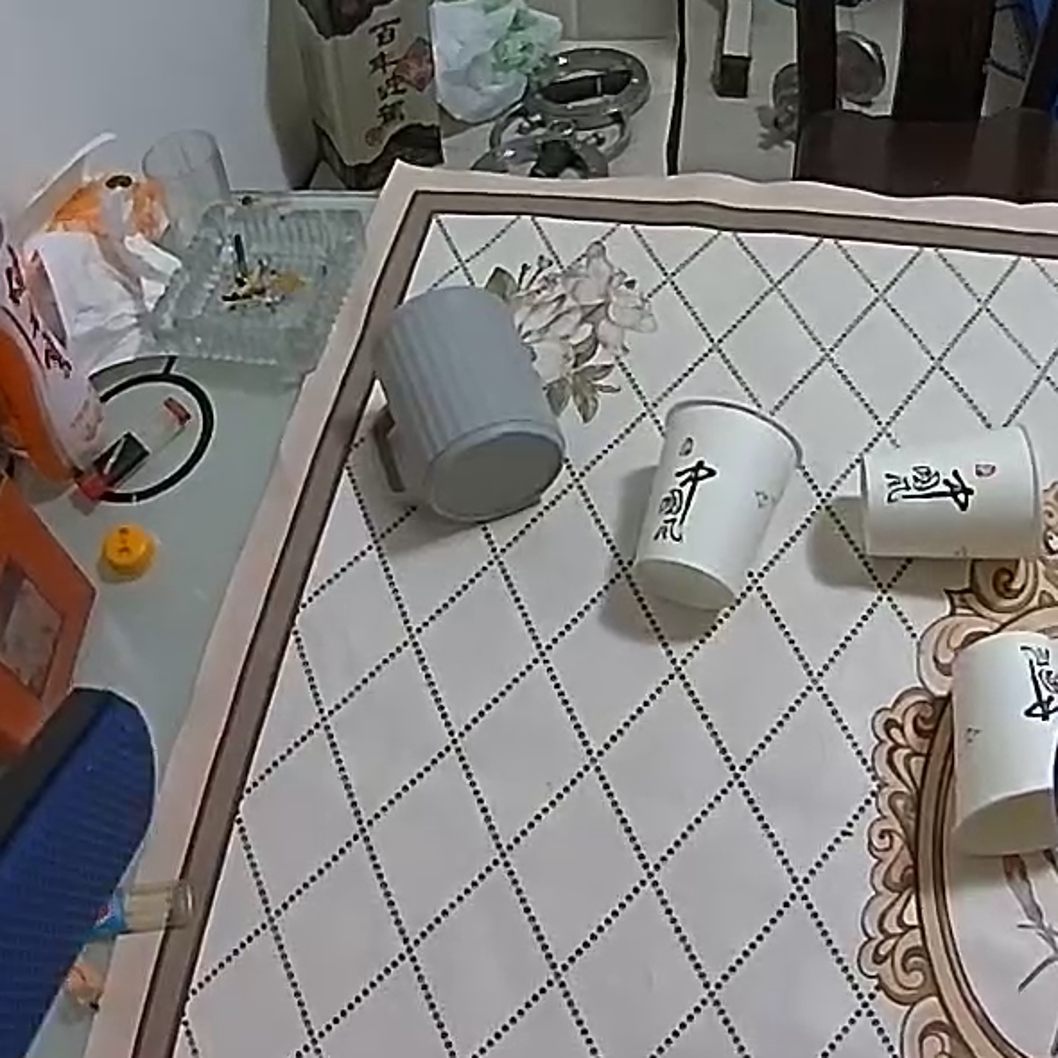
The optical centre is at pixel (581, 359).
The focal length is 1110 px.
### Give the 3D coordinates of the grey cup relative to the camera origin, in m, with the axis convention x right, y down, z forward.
(-0.060, 0.033, 0.542)

